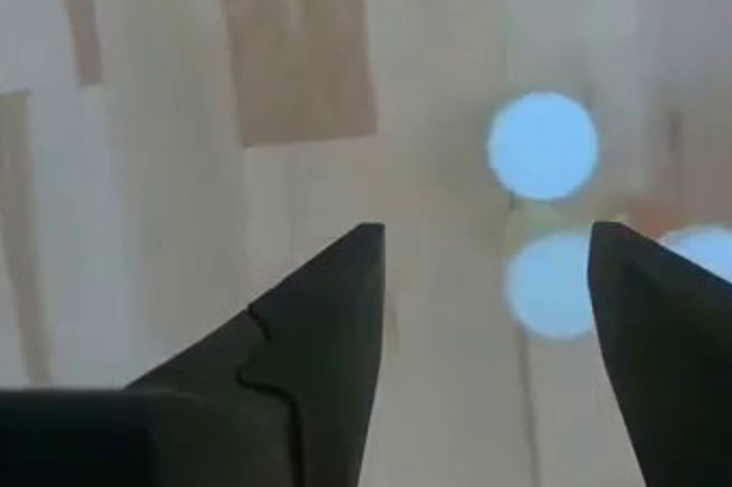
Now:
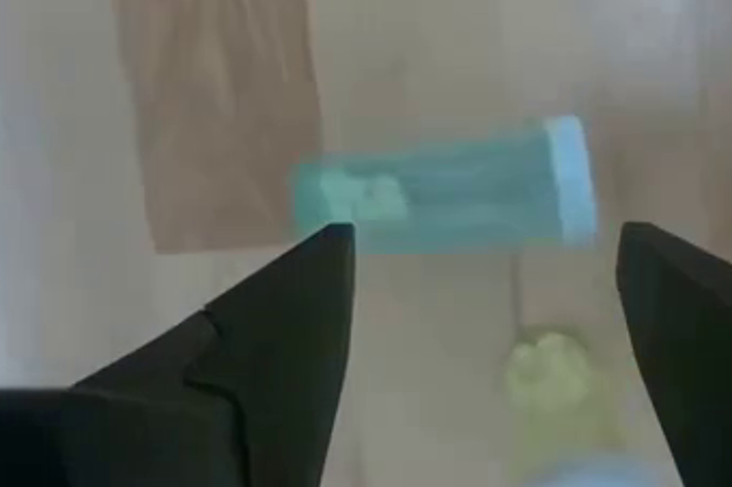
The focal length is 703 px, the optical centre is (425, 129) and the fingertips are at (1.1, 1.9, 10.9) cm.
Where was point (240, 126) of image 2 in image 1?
[310, 48]
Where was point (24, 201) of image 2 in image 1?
[143, 108]
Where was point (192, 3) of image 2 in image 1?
out of view
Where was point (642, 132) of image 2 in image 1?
[600, 58]
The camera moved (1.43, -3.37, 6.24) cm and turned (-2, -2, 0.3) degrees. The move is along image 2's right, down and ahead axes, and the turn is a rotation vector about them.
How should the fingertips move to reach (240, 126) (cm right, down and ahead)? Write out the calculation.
Match in image 1: (310, 48)
Lens distortion: small
Corrected for the turn = (310, 48) rotated by (2, 2, -0.3) degrees = (334, 24)
Parallax in y = 24 - 126 = -102 px
Pixels from centre = 24 - 129 = -105 px
Depth = (focal length × move down - pixels from centre × move ahead) / parallax = (703 × (-3.37) - (-105) × 6.24) / (-102) = (-2369.11 - (-655.2)) / (-102) = -1713.91 / (-102) = 16.8 cm
Right of the camera = (x - centre x) × depth / focal length = (240 - 425) × 16.8 / 703 = -4.4 cm
Down from the camera = (y - centre y) × depth / focal length = (126 - 129) × 16.8 / 703 = -0.1 cm
From the fingertips = (right, down, depth) - fingertips = (-4.4, -0.1, 16.8) - (1.1, 1.9, 10.9) = (-5.5, -2.0, 5.9) cm
Would closing now pinch that exact spot? no
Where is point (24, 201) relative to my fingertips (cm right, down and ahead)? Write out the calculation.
Match in image 1: (143, 108)
Lens distortion: small
Corrected for the turn = (143, 108) rotated by (2, 2, -0.3) degrees = (171, 85)
Parallax in x = 171 - 24 = 147 px
Pixels from centre = 171 - 425 = -254 px
Depth = (focal length × move right - pixels from centre × move ahead) / parallax = (703 × 1.43 - (-254) × 6.24) / 147 = (1005.29 - (-1584.96)) / 147 = 2590.25 / 147 = 17.6 cm
Right of the camera = (x - centre x) × depth / focal length = (24 - 425) × 17.6 / 703 = -10.0 cm
Down from the camera = (y - centre y) × depth / focal length = (201 - 129) × 17.6 / 703 = 1.8 cm
From the fingertips = (right, down, depth) - fingertips = (-10.0, 1.8, 17.6) - (1.1, 1.9, 10.9) = (-11.1, -0.1, 6.7) cm
Would closing now pinch that exact spot? no
